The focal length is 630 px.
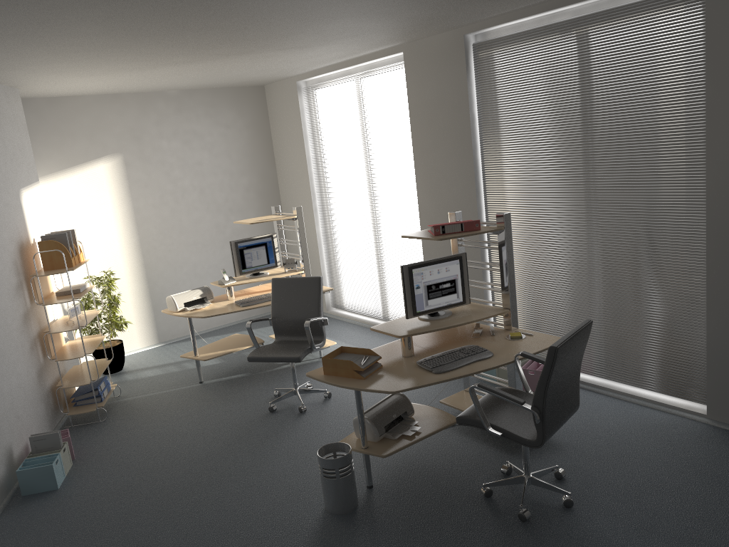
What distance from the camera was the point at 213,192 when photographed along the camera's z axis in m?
7.95

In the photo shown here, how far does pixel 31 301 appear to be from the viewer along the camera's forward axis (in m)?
5.42

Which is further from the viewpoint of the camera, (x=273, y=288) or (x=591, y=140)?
(x=273, y=288)

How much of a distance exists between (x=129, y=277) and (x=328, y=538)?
4.86m

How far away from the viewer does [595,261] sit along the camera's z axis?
4.88 meters

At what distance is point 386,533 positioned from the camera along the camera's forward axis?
3.55 metres

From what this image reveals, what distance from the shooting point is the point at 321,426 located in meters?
5.00

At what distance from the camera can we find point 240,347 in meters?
6.34

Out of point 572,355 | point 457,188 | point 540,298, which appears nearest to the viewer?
point 572,355

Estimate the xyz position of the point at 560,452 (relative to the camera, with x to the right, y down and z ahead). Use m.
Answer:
(1.30, 1.19, 4.18)

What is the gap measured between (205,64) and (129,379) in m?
3.30

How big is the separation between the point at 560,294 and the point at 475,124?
1.65 meters

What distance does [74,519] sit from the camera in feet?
13.4

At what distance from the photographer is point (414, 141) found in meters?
6.13

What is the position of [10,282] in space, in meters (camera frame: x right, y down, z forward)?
(-2.83, 0.07, 5.04)

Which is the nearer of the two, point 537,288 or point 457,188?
point 537,288

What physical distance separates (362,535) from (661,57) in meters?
3.54

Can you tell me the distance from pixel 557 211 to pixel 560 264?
44 centimetres

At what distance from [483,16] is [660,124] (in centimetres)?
162

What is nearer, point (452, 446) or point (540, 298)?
point (452, 446)

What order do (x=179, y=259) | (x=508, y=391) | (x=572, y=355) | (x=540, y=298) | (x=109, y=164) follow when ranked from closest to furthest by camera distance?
(x=572, y=355) → (x=508, y=391) → (x=540, y=298) → (x=109, y=164) → (x=179, y=259)

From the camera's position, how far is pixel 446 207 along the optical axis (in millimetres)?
5968

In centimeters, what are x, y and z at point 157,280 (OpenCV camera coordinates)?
(-250, 9, 764)
